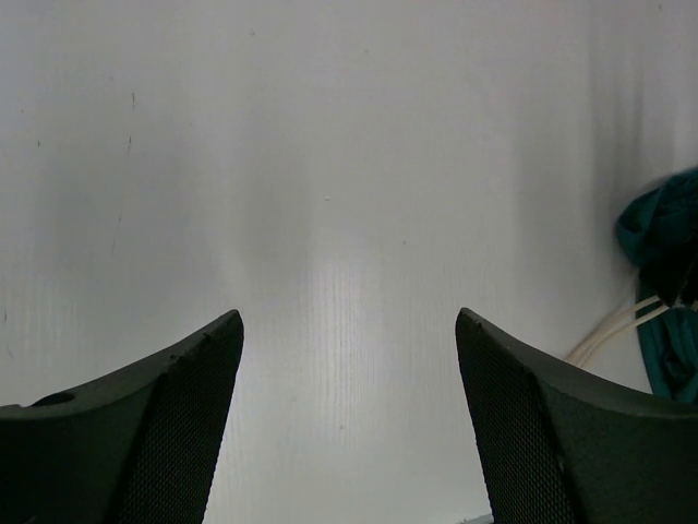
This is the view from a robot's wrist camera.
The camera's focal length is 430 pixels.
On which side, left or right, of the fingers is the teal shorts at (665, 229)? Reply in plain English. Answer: Relative to my fingers, the teal shorts at (665, 229) is on my right.
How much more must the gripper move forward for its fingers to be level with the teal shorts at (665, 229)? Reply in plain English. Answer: The remaining forward travel before the fingers are even with the teal shorts at (665, 229) is 19.7cm.
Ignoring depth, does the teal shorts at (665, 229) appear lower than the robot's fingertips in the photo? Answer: No.
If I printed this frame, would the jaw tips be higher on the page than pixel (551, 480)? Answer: Yes.
